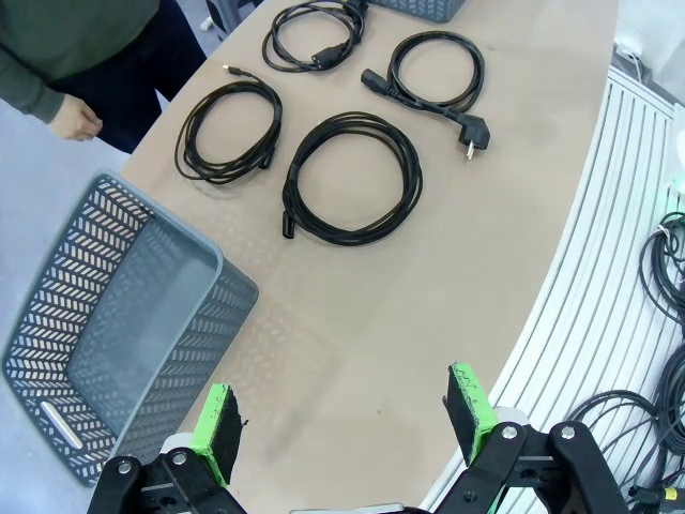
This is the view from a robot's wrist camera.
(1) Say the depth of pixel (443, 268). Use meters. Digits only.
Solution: 0.428
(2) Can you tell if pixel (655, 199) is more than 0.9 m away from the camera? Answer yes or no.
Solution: no
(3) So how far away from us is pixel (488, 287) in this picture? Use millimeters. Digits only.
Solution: 418
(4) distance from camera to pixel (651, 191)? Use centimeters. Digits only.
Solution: 56.5
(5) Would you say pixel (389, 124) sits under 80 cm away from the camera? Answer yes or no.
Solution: yes
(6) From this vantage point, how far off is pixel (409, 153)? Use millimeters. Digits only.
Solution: 441
